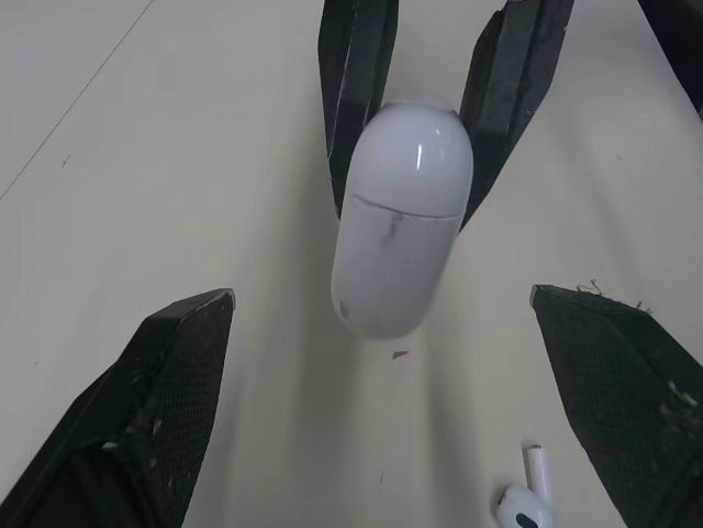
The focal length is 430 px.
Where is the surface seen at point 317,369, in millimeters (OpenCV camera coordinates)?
(-14, 43, 176)

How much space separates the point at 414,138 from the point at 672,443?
6.1 cm

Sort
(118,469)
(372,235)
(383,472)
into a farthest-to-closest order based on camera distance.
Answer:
(383,472) > (372,235) > (118,469)

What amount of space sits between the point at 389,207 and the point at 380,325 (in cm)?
2.3

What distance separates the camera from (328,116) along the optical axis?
0.088 metres

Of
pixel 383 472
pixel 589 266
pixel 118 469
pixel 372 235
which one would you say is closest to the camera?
pixel 118 469

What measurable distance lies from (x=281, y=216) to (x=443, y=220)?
6.14 inches

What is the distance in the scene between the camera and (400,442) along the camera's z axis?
0.523 feet

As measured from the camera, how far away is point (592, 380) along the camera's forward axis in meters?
0.077

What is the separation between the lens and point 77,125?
27.7 centimetres

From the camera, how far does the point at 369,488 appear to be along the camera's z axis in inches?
5.95

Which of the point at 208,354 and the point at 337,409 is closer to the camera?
the point at 208,354

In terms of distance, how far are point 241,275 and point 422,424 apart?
104mm

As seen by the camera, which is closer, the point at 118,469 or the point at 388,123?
the point at 118,469

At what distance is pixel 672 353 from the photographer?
2.57 inches

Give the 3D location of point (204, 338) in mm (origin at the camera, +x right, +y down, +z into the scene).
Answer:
(-28, 14, 82)

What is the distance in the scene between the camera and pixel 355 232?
0.258 ft

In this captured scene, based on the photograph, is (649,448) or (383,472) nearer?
(649,448)

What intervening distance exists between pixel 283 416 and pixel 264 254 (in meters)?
0.079

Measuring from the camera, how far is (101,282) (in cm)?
20.6

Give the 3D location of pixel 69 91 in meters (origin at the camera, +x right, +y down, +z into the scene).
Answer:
(-0.197, -0.120, 0.299)

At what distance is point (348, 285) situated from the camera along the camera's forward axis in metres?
0.081

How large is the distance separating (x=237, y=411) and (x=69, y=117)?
23.9cm
